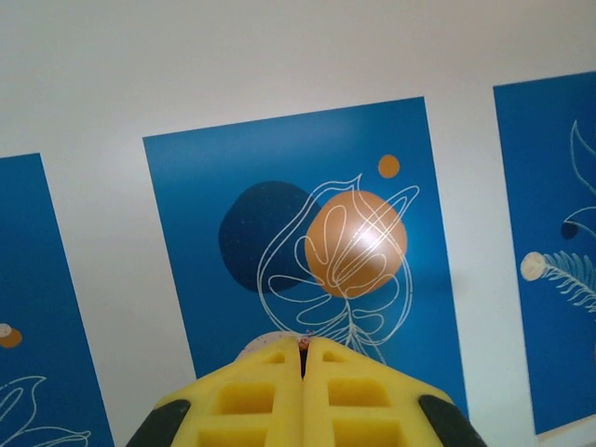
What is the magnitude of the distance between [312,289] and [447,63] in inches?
15.90

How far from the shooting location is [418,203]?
0.57 m

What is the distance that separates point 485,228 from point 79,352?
24.66 inches

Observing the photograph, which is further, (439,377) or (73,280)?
(439,377)

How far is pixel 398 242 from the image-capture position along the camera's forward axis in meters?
0.56

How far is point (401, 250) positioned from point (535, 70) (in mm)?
375

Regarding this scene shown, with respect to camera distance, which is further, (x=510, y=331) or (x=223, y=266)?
(x=510, y=331)

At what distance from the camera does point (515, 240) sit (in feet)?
2.00

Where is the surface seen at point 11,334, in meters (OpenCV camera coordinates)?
(-0.361, 0.141, 0.457)

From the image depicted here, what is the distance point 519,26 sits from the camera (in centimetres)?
58.6

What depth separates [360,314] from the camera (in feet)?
1.83

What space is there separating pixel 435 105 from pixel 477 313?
1.130ft

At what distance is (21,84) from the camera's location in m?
0.44

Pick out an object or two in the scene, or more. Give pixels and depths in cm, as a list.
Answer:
- white wall (186, 66): 48.2 cm
- blue panel (232, 167): 50.4 cm
- orange disc (355, 244): 55.0 cm

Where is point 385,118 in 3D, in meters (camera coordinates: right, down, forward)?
(0.129, -0.156, 0.547)

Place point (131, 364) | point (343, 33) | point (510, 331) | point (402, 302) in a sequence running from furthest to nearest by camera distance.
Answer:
point (510, 331), point (402, 302), point (343, 33), point (131, 364)

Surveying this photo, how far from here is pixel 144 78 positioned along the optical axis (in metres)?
0.47

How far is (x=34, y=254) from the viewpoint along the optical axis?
45.7 centimetres
